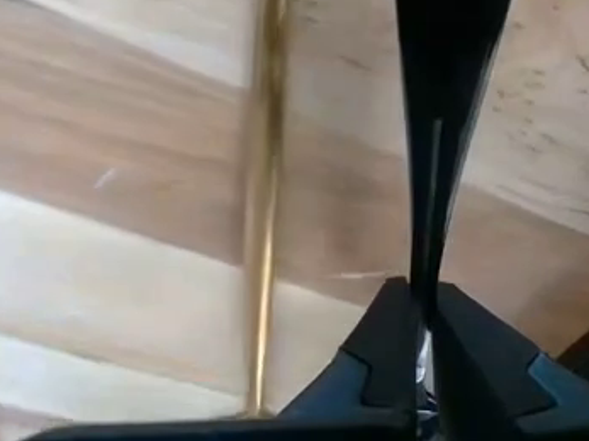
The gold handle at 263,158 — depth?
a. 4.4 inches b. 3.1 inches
a

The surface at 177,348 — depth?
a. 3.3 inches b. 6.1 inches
b

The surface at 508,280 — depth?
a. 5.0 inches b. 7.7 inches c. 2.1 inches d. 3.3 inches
a

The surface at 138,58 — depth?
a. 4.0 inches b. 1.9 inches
a

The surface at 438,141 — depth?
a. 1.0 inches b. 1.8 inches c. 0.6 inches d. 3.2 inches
d

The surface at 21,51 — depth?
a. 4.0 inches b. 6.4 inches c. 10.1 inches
a

